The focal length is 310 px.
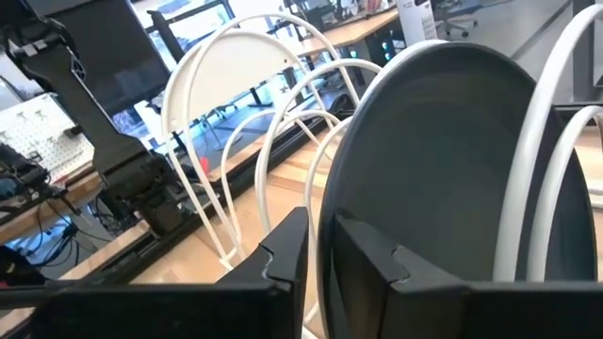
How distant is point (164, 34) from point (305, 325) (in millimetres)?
3756

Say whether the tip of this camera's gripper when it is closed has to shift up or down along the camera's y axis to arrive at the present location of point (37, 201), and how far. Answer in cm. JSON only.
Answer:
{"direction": "down", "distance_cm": 12.2}

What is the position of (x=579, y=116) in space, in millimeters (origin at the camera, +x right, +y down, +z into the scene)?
(111, -20, 120)

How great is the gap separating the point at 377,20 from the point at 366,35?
1.378ft

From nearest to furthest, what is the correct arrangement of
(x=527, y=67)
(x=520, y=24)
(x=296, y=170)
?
(x=296, y=170) → (x=527, y=67) → (x=520, y=24)

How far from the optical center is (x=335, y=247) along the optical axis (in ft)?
0.32

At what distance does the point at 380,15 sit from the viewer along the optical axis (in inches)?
118.81

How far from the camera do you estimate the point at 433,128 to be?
14.4cm

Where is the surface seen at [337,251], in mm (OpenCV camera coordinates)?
(12, 26, 94)

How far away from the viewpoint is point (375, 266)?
0.06m

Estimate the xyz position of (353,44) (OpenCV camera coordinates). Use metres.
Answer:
(0.490, -1.099, 2.741)

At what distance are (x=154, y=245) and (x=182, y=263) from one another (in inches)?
2.66

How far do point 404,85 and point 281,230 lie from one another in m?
0.09

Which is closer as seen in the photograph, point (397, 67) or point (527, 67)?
point (397, 67)

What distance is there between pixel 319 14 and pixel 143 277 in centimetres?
378.7

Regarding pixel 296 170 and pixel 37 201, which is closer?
pixel 296 170

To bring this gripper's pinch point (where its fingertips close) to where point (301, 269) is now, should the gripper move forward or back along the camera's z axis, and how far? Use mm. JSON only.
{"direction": "back", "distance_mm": 35}

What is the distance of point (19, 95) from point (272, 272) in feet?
11.32

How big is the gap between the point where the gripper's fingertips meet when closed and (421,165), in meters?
0.06

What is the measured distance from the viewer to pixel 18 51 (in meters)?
0.43

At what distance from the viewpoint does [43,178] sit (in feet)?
3.96

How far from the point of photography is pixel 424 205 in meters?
0.14

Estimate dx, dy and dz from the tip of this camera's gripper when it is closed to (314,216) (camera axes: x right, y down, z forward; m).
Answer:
(0.009, 0.045, 0.287)

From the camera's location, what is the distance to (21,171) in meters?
1.18

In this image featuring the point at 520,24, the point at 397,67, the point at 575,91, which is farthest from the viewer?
the point at 520,24

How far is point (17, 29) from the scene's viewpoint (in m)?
0.42

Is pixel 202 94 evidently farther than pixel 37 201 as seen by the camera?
No
